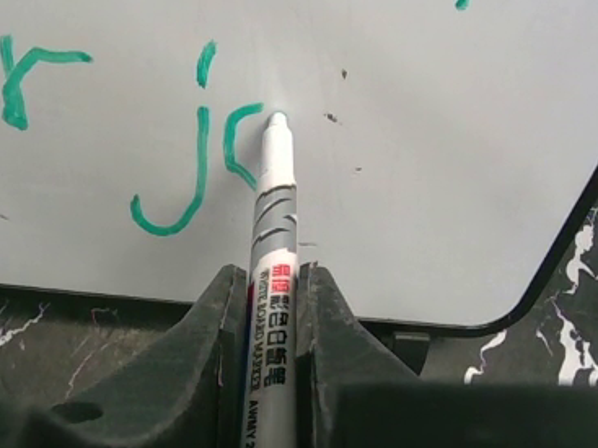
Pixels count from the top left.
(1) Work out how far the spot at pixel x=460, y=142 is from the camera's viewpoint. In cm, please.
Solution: 20.4 centimetres.
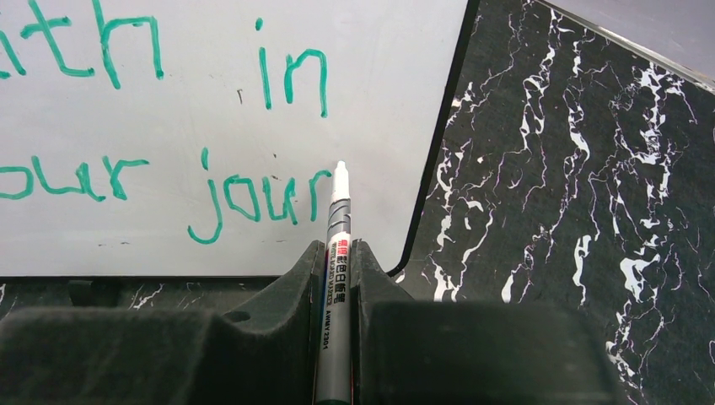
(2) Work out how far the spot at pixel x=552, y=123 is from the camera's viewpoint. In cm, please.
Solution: 38.0 centimetres.
